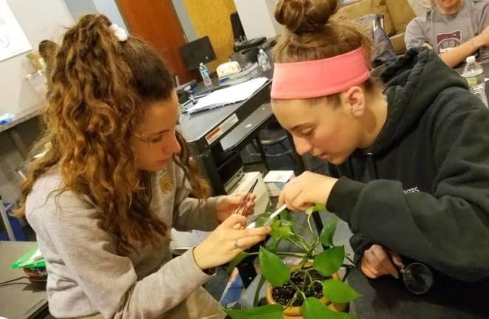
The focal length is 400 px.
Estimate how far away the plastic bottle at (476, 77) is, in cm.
151.9
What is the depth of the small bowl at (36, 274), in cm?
135.4
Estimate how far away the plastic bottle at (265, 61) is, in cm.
312.5
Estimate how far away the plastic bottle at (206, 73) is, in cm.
283.4
